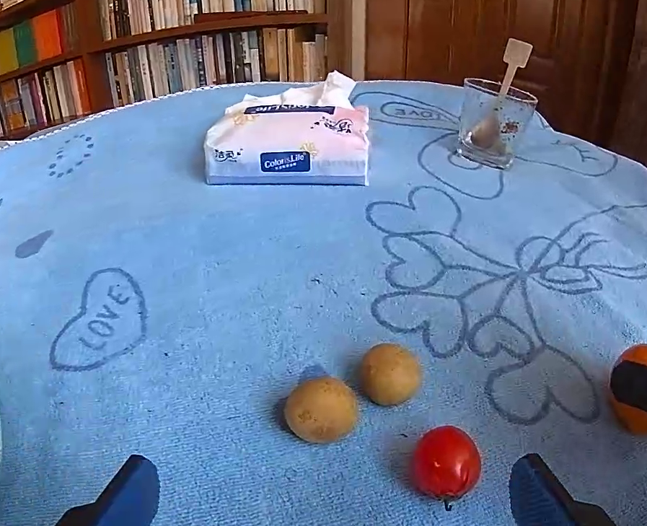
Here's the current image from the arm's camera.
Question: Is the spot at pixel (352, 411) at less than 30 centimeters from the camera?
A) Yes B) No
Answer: A)

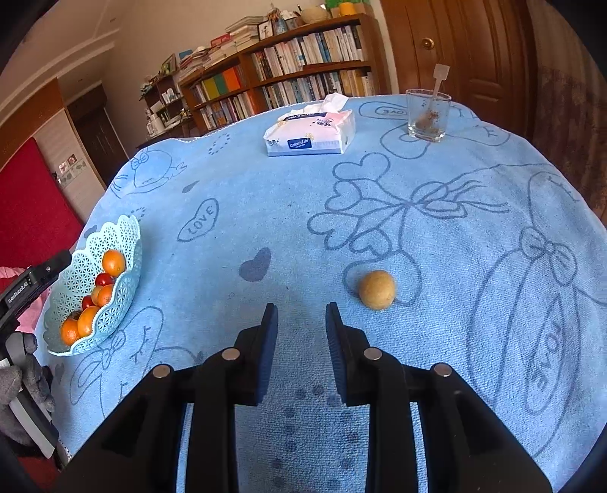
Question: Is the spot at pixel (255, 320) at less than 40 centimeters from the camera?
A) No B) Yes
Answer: B)

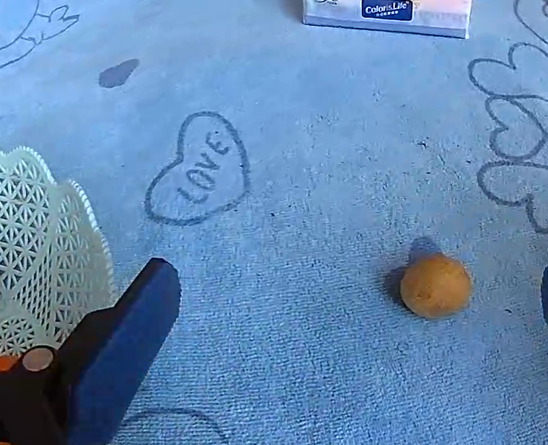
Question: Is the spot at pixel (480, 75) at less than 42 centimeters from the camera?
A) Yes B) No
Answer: A)

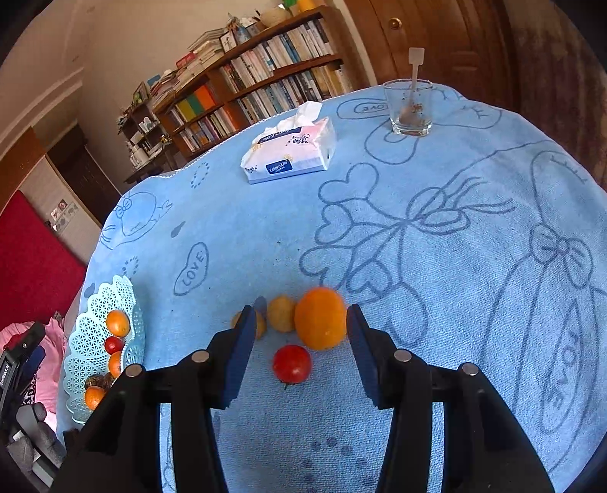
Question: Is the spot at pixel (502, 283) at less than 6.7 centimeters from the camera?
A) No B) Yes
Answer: A)

